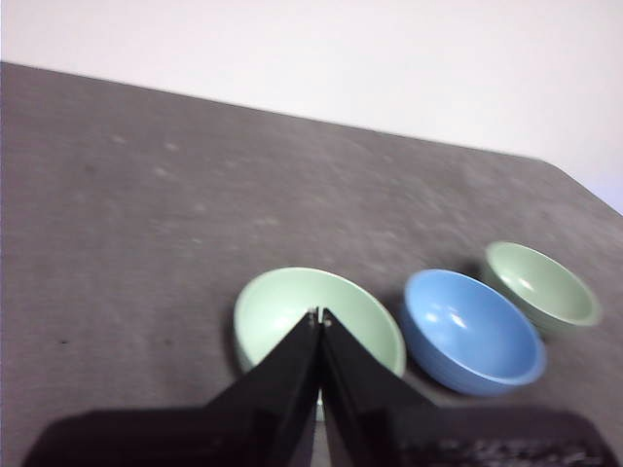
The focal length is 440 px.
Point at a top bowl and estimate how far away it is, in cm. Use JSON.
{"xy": [559, 304], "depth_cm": 55.8}
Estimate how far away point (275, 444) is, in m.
0.071
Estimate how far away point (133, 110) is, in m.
0.659
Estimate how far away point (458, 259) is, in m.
0.619
